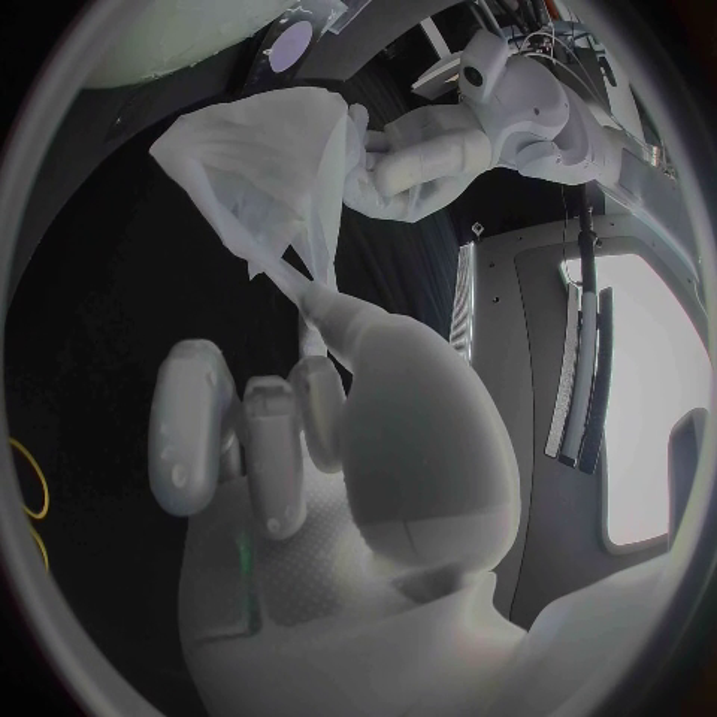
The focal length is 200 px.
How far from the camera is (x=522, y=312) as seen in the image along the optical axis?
1418mm

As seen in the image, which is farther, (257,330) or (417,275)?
(417,275)

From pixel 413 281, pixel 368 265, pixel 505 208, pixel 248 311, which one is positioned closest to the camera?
pixel 248 311

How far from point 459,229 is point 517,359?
1.877 m

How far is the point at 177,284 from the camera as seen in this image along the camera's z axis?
0.363 meters

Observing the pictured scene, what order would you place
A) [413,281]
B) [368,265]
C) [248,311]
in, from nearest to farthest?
[248,311], [368,265], [413,281]

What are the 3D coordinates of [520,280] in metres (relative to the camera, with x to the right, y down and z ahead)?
(1.714, -0.637, 1.579)

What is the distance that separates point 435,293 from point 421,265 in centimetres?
28.9

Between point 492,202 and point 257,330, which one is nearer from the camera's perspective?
point 257,330

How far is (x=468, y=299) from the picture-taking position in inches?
77.30

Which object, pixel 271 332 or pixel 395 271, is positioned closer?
pixel 271 332

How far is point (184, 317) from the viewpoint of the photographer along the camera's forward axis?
0.381 meters

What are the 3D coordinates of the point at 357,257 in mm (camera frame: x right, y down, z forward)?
(24, -385, 921)

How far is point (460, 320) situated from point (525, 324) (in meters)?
0.657

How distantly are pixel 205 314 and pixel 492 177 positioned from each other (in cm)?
303.5

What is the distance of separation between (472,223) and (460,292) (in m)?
0.982

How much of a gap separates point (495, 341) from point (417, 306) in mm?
811

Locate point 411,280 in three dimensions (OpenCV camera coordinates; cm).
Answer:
(40.9, -43.4, 133.0)

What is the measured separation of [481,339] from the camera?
161.2 centimetres

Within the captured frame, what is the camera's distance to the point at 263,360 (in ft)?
1.789

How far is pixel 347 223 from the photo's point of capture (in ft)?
2.833

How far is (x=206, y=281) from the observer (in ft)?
1.382

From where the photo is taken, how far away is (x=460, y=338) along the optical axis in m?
1.776
